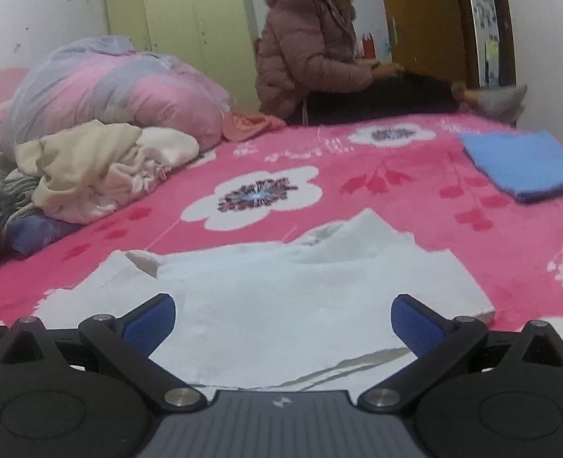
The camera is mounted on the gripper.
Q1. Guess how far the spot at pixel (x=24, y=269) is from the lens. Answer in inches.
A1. ~18.7in

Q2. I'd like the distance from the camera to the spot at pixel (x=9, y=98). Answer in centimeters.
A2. ~113.1cm

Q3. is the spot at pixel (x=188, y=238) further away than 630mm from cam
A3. no

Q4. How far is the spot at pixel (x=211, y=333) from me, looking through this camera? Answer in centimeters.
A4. ~24.5cm

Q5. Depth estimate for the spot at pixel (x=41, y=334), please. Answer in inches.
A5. ~2.8in

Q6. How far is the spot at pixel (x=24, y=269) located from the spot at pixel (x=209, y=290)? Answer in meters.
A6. ~0.443m

